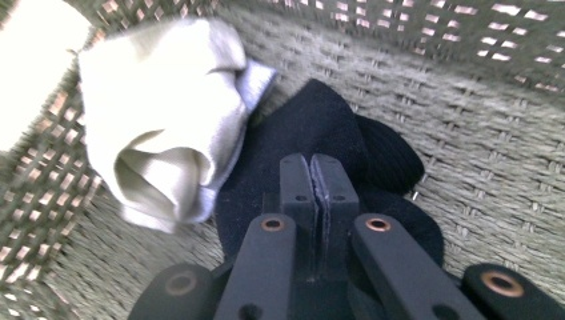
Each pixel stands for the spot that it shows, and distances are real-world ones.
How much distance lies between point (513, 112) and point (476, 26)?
50mm

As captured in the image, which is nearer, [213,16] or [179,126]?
[179,126]

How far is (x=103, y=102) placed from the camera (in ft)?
0.489

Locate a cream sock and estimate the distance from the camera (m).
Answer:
(165, 126), 0.145 m

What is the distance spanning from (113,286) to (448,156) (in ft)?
0.711

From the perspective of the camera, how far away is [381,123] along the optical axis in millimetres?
165

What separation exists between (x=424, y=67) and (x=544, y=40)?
5.2 centimetres

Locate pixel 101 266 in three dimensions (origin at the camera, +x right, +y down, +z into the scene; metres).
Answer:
(-0.119, 0.071, 0.191)

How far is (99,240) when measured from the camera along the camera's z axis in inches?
7.70

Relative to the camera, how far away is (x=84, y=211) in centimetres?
20.3

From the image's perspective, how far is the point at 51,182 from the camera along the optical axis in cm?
17.1

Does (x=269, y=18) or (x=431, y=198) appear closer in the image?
(x=431, y=198)

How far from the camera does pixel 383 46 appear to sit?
0.178 m

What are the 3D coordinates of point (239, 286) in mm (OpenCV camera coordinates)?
(-8, 23, 53)

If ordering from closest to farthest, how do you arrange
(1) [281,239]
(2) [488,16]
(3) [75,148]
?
1. (1) [281,239]
2. (2) [488,16]
3. (3) [75,148]

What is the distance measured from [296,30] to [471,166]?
136 millimetres

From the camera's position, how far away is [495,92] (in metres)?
0.155

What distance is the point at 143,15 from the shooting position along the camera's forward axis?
0.174 m

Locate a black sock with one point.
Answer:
[313,126]
